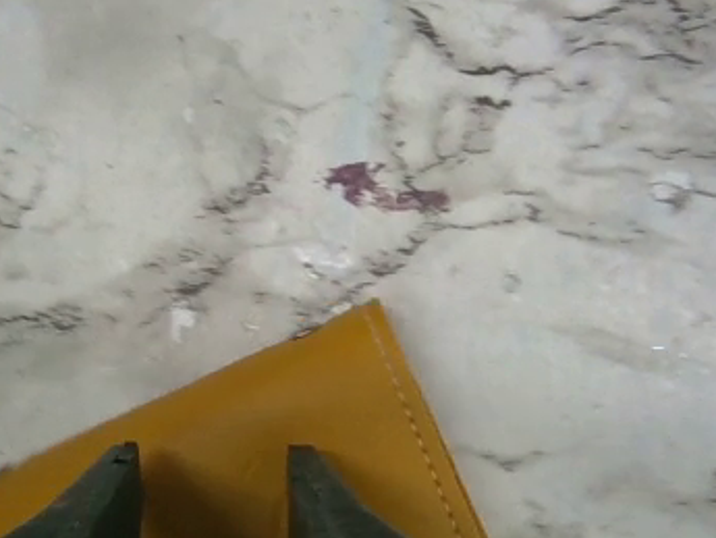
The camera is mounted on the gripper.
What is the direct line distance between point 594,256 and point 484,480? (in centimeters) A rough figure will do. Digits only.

5

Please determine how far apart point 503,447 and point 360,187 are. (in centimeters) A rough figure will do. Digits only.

6

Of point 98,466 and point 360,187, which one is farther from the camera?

point 360,187

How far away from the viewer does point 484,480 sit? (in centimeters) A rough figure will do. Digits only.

16

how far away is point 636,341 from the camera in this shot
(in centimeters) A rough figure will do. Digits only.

17

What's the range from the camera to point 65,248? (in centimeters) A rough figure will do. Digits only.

18

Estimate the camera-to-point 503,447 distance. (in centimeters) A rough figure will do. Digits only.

16

